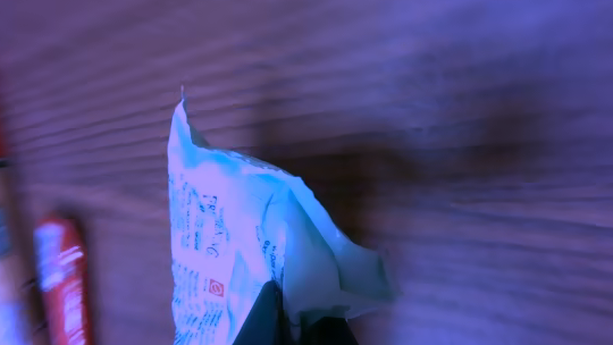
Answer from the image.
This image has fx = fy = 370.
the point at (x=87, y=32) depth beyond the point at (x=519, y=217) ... 2 inches
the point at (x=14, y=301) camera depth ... 8 inches
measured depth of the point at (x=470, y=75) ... 4 inches
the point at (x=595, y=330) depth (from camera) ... 4 inches
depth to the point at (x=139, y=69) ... 6 inches
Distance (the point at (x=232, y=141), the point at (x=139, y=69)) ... 2 inches
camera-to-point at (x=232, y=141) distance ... 6 inches
